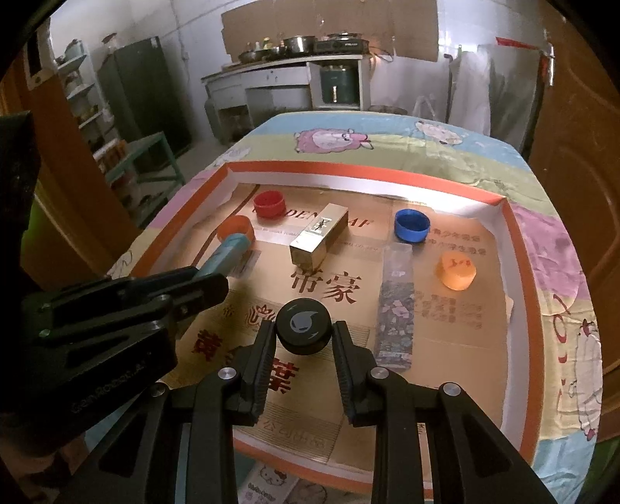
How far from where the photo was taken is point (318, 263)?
0.17m

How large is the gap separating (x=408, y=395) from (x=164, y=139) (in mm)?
1639

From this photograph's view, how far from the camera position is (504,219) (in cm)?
15.5

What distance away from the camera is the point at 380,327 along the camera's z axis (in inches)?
4.77

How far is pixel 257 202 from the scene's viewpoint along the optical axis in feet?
0.72

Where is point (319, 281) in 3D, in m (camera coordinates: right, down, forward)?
(0.009, 0.011, 0.165)

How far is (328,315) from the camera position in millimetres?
121

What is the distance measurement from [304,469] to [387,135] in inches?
15.94

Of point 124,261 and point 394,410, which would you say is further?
point 124,261

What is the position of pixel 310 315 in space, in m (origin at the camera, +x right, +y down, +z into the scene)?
(0.002, 0.026, 0.122)

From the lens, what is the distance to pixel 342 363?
85 mm

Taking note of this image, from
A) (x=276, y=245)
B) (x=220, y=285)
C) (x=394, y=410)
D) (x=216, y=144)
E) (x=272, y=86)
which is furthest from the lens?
(x=216, y=144)

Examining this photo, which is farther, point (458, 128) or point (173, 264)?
point (458, 128)

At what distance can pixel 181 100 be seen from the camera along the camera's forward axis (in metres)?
1.91

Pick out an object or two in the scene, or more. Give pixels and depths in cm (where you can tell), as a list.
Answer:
- clear patterned tube [395, 306]
- blue cap [411, 225]: 17.9 cm
- red cap [269, 204]: 21.7 cm
- round black cap [303, 325]: 11.9 cm
- kitchen counter [286, 73]: 116.7 cm
- green stool [170, 157]: 125.8 cm

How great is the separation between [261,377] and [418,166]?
28.6cm

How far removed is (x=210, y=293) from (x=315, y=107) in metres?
1.66

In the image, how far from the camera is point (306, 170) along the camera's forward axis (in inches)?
8.85
